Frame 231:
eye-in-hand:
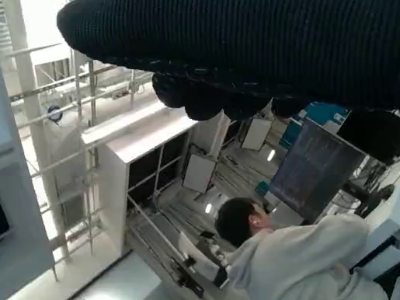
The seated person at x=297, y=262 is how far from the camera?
About 858 mm.
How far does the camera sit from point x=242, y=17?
About 64 mm.
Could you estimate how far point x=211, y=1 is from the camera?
About 66 mm.
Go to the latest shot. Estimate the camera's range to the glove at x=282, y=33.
About 62 mm.
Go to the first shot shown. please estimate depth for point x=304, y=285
About 837 mm.
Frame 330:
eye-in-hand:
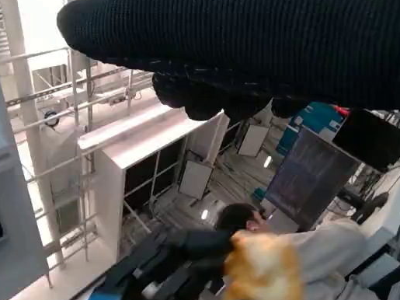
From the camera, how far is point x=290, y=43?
About 62 mm.
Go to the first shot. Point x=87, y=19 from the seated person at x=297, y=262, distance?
About 900 mm.
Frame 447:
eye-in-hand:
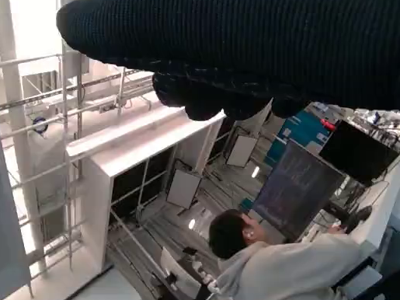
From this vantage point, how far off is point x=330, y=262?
About 877 mm.
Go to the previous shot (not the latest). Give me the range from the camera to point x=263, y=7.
About 62 mm.
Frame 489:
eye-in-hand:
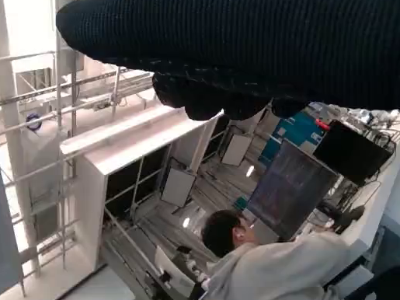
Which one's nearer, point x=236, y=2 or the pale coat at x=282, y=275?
Point x=236, y=2.
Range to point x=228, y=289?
About 997 mm.
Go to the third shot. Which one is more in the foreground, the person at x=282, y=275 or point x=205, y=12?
Point x=205, y=12.
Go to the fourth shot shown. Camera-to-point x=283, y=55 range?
About 63 mm.
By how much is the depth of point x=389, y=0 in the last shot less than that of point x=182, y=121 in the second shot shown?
3056 mm.
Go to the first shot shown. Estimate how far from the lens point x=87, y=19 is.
About 84 mm.
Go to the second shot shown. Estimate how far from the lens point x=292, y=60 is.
About 64 mm.
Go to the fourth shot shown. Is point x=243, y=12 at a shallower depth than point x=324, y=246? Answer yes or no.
Yes.
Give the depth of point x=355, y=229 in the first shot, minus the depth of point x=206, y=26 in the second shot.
762 mm.
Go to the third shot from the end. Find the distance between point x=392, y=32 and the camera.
About 54 mm.
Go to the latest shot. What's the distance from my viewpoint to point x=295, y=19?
About 60 mm.
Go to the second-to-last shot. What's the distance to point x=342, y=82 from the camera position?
About 60 mm.
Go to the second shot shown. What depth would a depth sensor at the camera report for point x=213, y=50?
About 69 mm.
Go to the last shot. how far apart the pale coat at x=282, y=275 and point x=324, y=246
About 147 mm.
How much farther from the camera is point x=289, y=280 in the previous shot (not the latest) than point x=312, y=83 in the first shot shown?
847 mm.
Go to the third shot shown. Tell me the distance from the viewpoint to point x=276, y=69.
About 65 mm.
